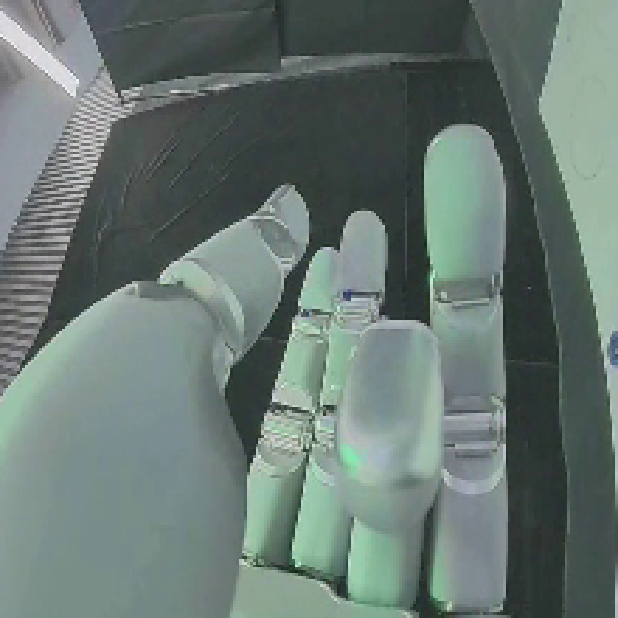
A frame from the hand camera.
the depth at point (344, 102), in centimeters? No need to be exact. 121cm
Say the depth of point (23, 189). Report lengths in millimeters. 1368mm
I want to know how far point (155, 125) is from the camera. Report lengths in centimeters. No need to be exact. 134cm
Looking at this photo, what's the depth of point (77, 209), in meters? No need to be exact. 1.21m
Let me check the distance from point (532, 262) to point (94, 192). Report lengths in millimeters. 1407mm
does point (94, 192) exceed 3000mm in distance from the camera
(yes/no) no
